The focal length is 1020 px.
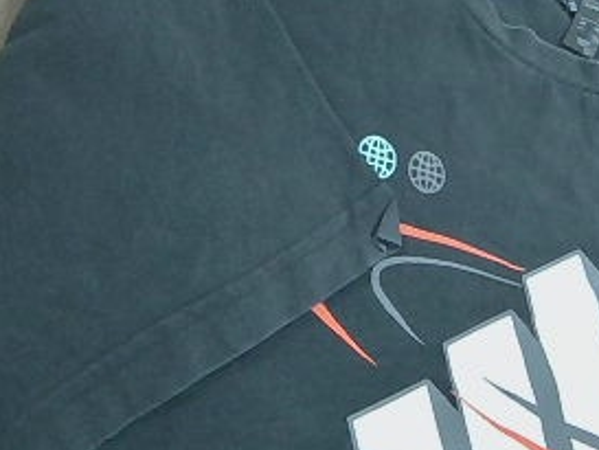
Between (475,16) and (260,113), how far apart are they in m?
0.118

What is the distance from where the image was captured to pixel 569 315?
428mm

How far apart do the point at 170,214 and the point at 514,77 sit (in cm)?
17.5

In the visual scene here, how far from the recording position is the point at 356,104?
0.406 m

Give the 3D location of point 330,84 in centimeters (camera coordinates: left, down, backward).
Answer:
(-1.2, -5.5, -40.3)

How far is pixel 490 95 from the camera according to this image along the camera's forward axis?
1.427 feet

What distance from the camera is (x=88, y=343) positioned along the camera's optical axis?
1.085ft

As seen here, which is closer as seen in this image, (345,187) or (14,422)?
(14,422)

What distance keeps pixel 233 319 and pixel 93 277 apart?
0.051 m

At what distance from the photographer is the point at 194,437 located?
345 millimetres

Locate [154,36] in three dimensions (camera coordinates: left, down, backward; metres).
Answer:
(0.050, -0.066, -0.363)

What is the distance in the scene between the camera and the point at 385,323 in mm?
388

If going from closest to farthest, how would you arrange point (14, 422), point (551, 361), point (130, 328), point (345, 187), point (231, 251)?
point (14, 422), point (130, 328), point (231, 251), point (345, 187), point (551, 361)

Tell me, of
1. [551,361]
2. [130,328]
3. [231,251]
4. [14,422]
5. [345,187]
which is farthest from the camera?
[551,361]

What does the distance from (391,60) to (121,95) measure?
12.0 cm

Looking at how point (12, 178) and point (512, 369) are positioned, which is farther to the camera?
point (512, 369)

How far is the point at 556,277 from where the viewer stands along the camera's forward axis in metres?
0.429

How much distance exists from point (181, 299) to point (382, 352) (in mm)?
82

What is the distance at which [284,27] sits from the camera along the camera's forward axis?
397mm

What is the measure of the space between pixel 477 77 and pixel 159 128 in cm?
14.8

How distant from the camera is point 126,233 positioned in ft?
1.132

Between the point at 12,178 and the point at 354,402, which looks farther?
the point at 354,402

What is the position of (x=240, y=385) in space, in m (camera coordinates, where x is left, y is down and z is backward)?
(0.020, 0.055, -0.357)
